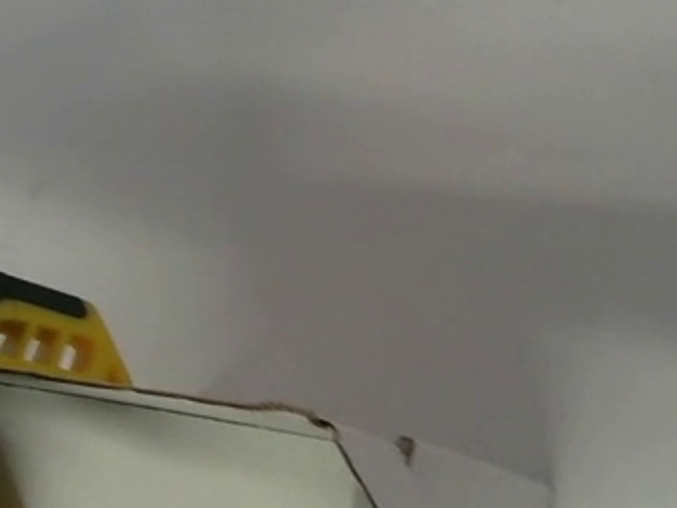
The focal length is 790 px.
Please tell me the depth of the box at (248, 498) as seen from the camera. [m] 0.159 meters.
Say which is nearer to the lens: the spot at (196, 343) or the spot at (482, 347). The spot at (482, 347).
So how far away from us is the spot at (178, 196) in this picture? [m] 0.369 meters.
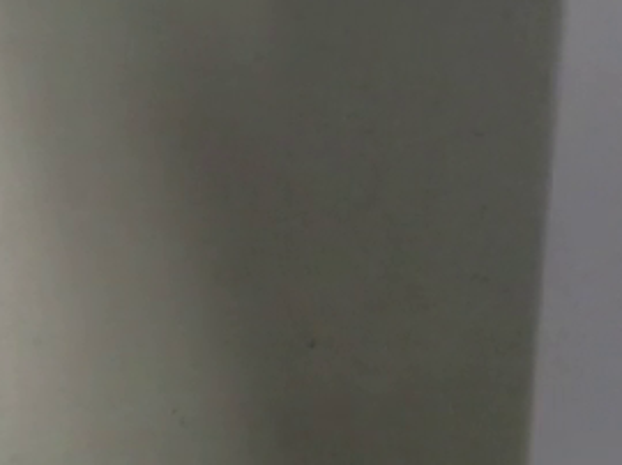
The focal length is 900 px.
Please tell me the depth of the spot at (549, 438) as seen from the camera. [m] 0.220 meters.
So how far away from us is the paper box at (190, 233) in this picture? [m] 0.052 meters.
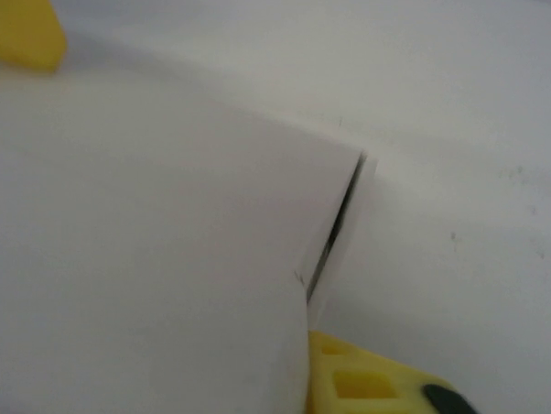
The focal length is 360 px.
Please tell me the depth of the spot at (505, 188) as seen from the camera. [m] 0.198 meters.
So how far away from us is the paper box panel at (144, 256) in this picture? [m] 0.151 meters.
